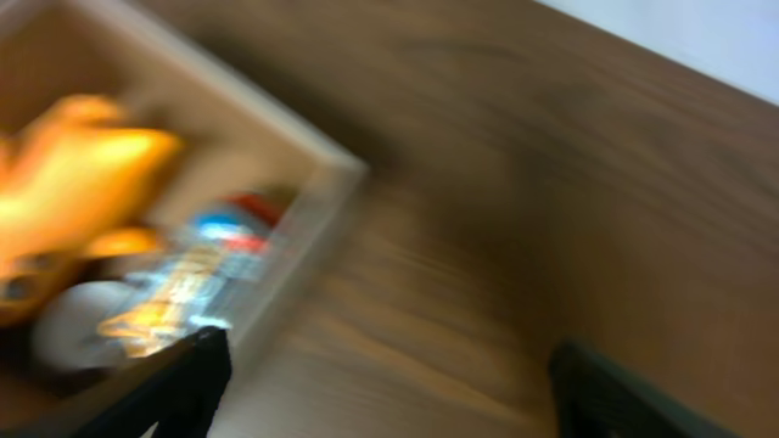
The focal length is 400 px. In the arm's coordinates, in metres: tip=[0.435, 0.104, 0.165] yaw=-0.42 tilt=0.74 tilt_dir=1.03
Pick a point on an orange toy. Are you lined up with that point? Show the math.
Orange toy: at (79, 180)
Going straight down, the gripper lands at: (356, 348)
Gap right in the image ~ -0.153 m
Gap up in the image ~ 0.085 m
Image right, in the arm's axes = (cos(yaw), sin(yaw)) = (cos(-0.42), sin(-0.42)) = (0.913, -0.408)
Image up, in the arm's axes = (-sin(yaw), cos(yaw)) = (0.408, 0.913)
Move = gap right * image right + gap up * image up = -0.153 * (0.913, -0.408) + 0.085 * (0.408, 0.913) = (-0.105, 0.140) m
Target = tip + move = (0.435, 0.104) + (-0.105, 0.140) = (0.330, 0.244) m
Length of the move = sqrt((-0.105)**2 + 0.140**2) = 0.175 m
Lined up (within 0.02 m)? 0.175 >= 0.02, so no
